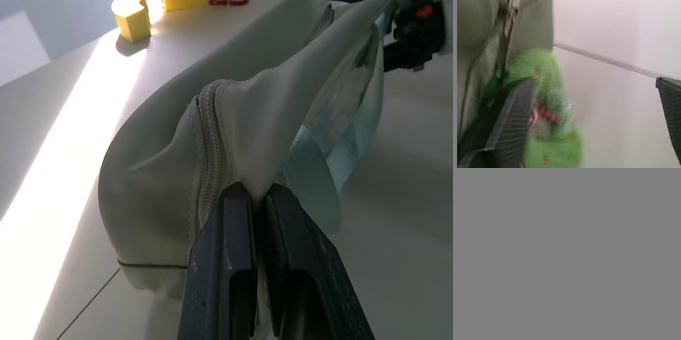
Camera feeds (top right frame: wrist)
the spot at pixel <525, 82> distance to camera (meters): 0.086
the spot at pixel <673, 106> distance to camera (meters): 0.085
the spot at pixel <497, 122> distance to camera (meters): 0.065
the spot at pixel <517, 79> distance to camera (meters): 0.109
the spot at pixel <507, 74> distance to camera (meters): 0.103
the spot at pixel <519, 158> distance to camera (meters): 0.074
the spot at pixel <525, 82> → the spot at pixel <673, 106> length (meters): 0.058
the spot at pixel <486, 44> camera range (meters): 0.089
